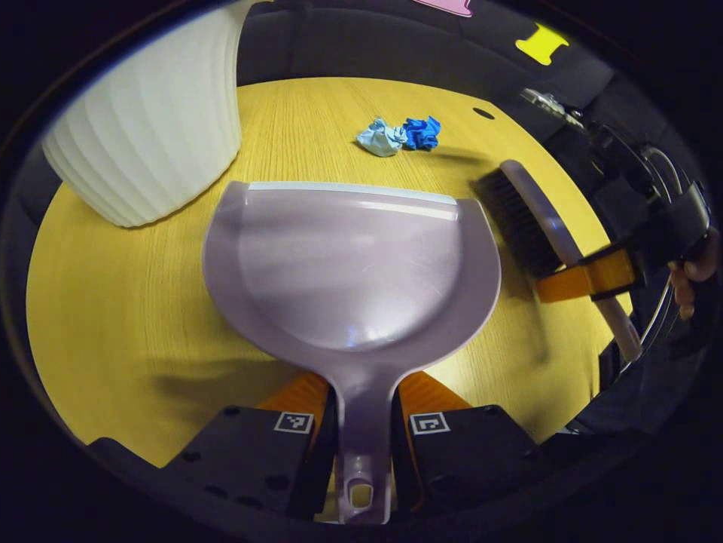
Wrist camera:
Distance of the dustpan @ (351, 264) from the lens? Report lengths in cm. 16.6 centimeters
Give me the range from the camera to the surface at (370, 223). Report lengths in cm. 17.6 centimeters
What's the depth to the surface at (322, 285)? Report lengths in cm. 15.9 centimeters
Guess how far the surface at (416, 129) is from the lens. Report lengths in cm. 23.7 centimeters
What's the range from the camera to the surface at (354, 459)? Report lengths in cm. 8.1 centimeters
